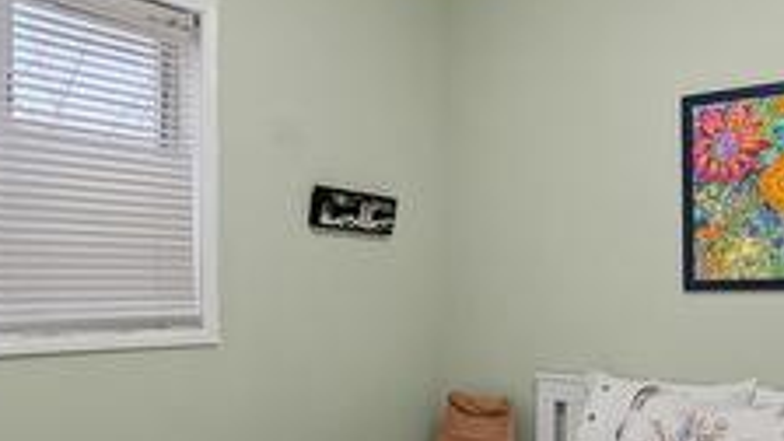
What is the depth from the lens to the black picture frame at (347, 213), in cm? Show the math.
Edge pixels: (308, 205), (397, 217)
Actual size across the view ≈ 33.1 cm
Apparent size = √((397 − 308)² + (217 − 205)²) = 90 px
Focal length ≈ 880 px
Distance from the camera = focal length × actual size / apparent size = 880 × 33.1 / 90 = 323.6 cm
